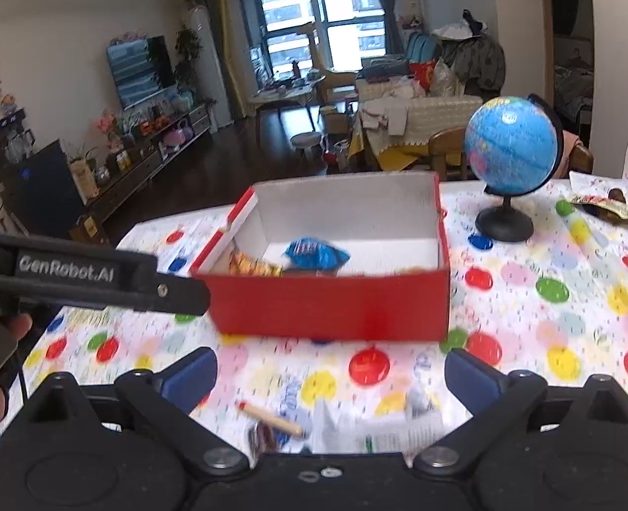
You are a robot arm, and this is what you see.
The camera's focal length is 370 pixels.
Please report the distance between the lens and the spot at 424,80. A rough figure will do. 7 feet
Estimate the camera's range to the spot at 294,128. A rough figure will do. 12 feet
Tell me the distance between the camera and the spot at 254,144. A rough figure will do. 12 feet
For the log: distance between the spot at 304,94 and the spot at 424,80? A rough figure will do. 5 feet
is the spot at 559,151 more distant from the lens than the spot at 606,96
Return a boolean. false
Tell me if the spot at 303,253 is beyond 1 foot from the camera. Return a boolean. true
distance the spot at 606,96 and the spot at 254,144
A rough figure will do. 11 feet
